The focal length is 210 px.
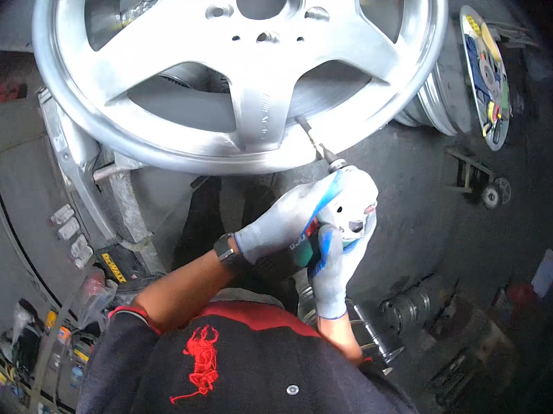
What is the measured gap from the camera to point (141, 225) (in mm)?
1094

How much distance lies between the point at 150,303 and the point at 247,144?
0.280 metres

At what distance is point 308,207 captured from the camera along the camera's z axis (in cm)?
24.2

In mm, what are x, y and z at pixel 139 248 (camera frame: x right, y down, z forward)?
(-349, 105, 452)

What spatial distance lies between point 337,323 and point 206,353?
0.725ft

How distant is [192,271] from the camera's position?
25.9 centimetres

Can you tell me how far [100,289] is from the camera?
0.783 metres

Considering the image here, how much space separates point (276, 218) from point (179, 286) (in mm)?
160

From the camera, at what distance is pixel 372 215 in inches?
10.87

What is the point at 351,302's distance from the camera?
149.1 cm

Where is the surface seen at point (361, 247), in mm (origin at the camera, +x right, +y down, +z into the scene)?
(123, 57, 282)

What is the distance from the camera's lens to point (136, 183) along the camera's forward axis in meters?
1.009

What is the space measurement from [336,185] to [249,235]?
0.405ft

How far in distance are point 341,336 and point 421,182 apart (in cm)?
156.0

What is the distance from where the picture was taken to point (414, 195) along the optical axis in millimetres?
1416

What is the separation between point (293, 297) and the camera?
51.3 cm

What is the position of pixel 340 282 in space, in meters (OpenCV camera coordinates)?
(0.094, 0.108, 0.283)

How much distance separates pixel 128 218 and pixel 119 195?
15.4 cm
